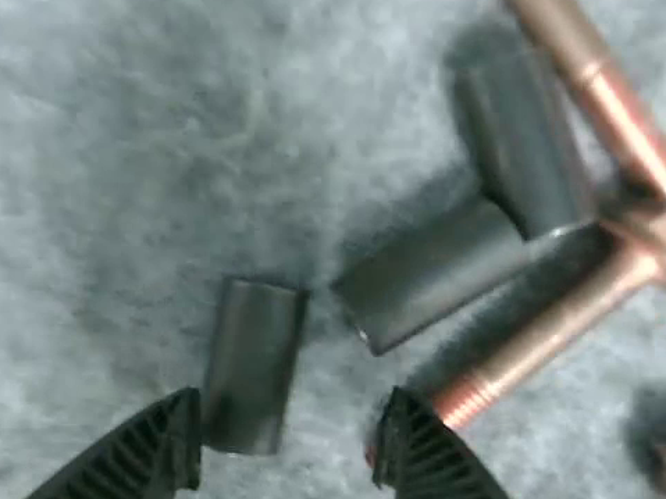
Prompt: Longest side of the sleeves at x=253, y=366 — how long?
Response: approximately 1.4 in

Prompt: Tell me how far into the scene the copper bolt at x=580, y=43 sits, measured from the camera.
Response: approximately 4.6 in

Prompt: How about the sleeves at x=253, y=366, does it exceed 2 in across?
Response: no

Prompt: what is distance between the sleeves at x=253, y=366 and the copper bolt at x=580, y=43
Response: approximately 3.4 in

